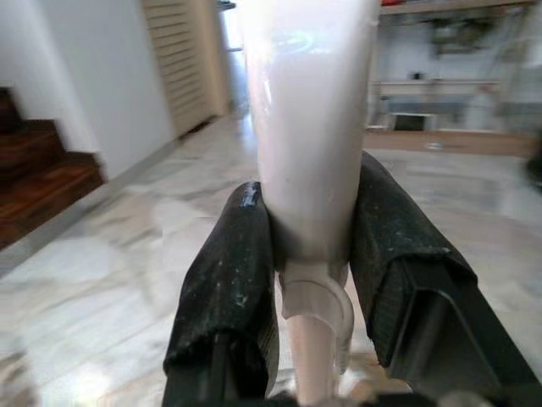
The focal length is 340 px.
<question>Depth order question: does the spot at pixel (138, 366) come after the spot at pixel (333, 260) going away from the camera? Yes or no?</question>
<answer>yes</answer>
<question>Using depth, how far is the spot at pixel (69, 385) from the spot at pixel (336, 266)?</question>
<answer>1.101 meters</answer>
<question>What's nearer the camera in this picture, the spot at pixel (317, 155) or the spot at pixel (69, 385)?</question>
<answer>the spot at pixel (317, 155)</answer>
